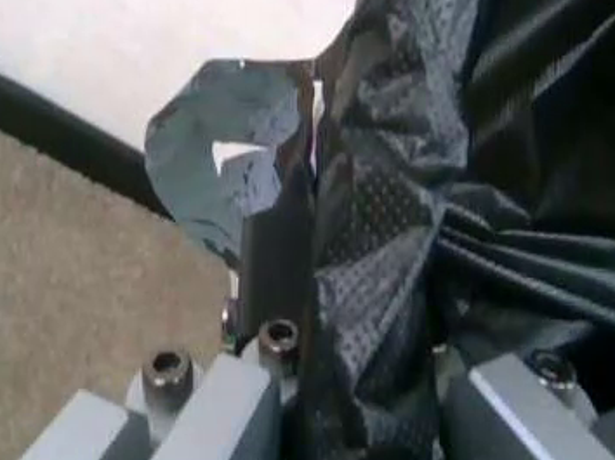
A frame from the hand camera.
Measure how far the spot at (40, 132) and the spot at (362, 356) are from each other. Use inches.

20.6 inches.

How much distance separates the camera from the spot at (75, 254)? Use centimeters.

53.4 centimeters.

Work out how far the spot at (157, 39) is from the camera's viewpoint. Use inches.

18.9 inches.

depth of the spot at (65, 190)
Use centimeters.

55.0 centimeters.

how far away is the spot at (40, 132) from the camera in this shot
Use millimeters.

524 millimeters.

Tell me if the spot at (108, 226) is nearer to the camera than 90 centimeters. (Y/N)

Y.

